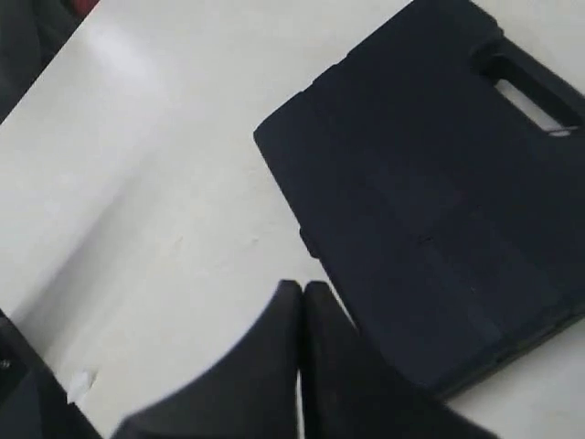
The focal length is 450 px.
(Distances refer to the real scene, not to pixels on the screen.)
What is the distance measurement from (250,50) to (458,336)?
1.362 feet

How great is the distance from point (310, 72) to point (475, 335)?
32.8 cm

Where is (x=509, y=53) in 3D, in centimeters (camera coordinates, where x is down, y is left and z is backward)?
(-11.3, -16.7, -35.0)

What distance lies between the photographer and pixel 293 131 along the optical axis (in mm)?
395

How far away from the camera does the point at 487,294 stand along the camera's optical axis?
0.274 meters

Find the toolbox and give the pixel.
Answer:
(439, 182)

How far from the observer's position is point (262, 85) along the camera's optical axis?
0.517 meters

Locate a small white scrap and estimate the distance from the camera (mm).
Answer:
(80, 383), 441 mm

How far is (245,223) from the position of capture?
0.440 metres

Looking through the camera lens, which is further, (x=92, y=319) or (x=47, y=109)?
(x=47, y=109)

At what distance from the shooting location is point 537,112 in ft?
1.146

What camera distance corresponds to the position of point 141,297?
1.492 ft

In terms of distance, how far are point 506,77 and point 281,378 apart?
1.182 ft

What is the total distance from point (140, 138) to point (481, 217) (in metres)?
0.426

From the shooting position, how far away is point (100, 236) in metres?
0.520

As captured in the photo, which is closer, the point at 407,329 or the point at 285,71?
the point at 407,329

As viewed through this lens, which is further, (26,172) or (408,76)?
(26,172)

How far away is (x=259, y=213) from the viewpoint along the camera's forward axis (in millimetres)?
438

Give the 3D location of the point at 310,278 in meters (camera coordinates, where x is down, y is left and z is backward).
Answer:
(0.066, -0.016, -0.385)
